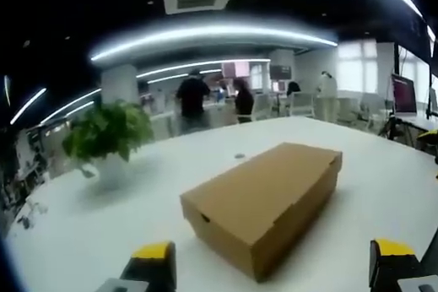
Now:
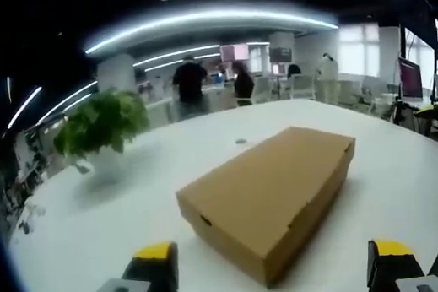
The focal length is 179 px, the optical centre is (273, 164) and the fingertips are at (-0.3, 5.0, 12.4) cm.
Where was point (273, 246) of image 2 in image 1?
[259, 237]
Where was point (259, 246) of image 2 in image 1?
[248, 238]
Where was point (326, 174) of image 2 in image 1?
[310, 182]
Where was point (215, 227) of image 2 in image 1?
[213, 223]
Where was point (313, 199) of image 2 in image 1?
[298, 202]
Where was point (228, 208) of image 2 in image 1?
[226, 207]
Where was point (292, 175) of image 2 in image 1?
[282, 181]
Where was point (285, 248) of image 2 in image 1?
[272, 243]
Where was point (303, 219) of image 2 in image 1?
[288, 218]
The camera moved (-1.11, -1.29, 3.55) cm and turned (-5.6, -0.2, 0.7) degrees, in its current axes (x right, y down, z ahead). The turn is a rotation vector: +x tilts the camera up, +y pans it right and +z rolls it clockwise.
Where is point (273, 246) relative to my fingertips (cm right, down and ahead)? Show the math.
Match in image 1: (259, 237)
Lens distortion: small
Corrected for the turn = (259, 237) rotated by (5.6, 0.2, -0.7) degrees = (261, 217)
Parallax in y = 217 - 246 = -29 px
Pixels from centre = 217 - 164 = 53 px
Depth = (focal length * move down - pixels from centre * move ahead) / parallax = (179 * (-1.29) - 53 * 3.55) / (-29) = (-230.91 - 188.15) / (-29) = -419.06 / (-29) = 14.5 cm
Right of the camera ~ 0.0 cm
Down from the camera ~ 7.1 cm
From the fingertips = (right, down, depth) - fingertips = (0.0, 7.1, 14.5) - (-0.3, 5.0, 12.4) = (0.3, 2.1, 2.1) cm
Between the fingers? no
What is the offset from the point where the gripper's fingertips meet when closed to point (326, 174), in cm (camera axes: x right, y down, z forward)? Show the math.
Match in image 1: (310, 182)
Lens distortion: too large to triangulate
Depth ~ 23.3 cm
Right of the camera ~ 7.1 cm
Down from the camera ~ 1.3 cm
From the fingertips = (right, down, depth) - fingertips = (7.1, 1.3, 23.3) - (-0.3, 5.0, 12.4) = (7.4, -3.7, 10.9) cm
Between the fingers? no
